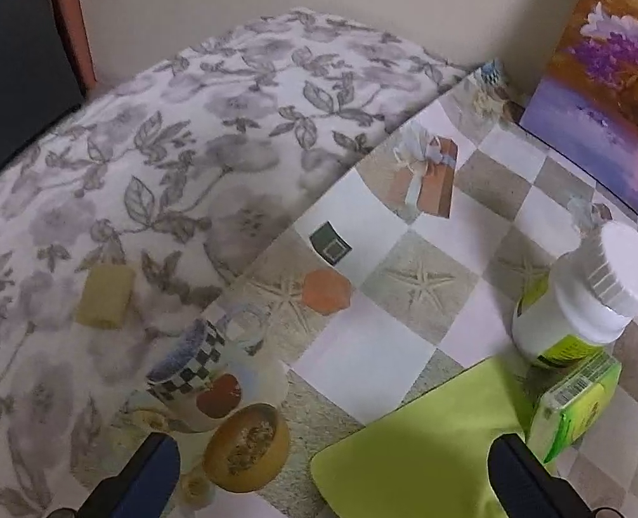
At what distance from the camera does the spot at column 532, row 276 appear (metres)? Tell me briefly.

In camera coordinates, the spot at column 532, row 276 has a depth of 0.263 metres.

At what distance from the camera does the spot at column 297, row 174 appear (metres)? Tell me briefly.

In camera coordinates, the spot at column 297, row 174 has a depth of 0.304 metres.

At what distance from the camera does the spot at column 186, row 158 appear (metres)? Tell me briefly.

In camera coordinates, the spot at column 186, row 158 has a depth of 0.312 metres.

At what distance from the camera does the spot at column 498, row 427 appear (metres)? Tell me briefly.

In camera coordinates, the spot at column 498, row 427 has a depth of 0.200 metres.

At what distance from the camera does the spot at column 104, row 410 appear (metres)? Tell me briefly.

In camera coordinates, the spot at column 104, row 410 has a depth of 0.195 metres.

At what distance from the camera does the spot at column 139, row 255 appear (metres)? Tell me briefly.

In camera coordinates, the spot at column 139, row 255 has a depth of 0.256 metres.

